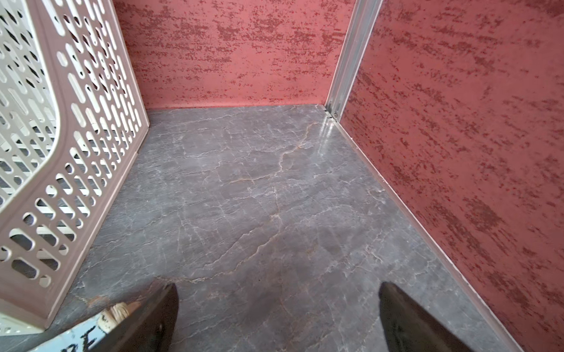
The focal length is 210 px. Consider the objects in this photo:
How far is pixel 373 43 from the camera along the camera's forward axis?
0.406 meters

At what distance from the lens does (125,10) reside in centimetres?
30.2

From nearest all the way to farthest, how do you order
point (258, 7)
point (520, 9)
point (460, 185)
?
1. point (520, 9)
2. point (460, 185)
3. point (258, 7)

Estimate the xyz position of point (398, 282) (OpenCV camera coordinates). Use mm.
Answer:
(124, 106, 234)

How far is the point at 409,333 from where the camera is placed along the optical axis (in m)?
0.075

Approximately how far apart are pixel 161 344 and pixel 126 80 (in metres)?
0.290

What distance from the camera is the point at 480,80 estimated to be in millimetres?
264

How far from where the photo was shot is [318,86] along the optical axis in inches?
19.19

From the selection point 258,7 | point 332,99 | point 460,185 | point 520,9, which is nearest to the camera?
point 520,9

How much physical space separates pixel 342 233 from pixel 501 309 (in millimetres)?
211

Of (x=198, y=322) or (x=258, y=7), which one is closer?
(x=198, y=322)

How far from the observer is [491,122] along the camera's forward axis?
259 mm

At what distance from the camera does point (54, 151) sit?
16.2cm

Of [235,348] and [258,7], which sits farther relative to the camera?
[258,7]

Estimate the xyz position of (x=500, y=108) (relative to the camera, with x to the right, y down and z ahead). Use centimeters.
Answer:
(24.6, -7.1, 25.0)

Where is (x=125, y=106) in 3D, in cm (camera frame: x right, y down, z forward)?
(-19.7, -8.1, 26.1)

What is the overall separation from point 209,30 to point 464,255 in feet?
1.632

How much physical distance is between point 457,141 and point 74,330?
42.6cm

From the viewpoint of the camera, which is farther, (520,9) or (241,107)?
(241,107)

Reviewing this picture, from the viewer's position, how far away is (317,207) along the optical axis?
28.4 cm

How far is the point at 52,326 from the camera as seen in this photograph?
16.0 centimetres

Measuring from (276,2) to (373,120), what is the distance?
26.5cm

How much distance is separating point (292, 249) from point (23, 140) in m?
0.307
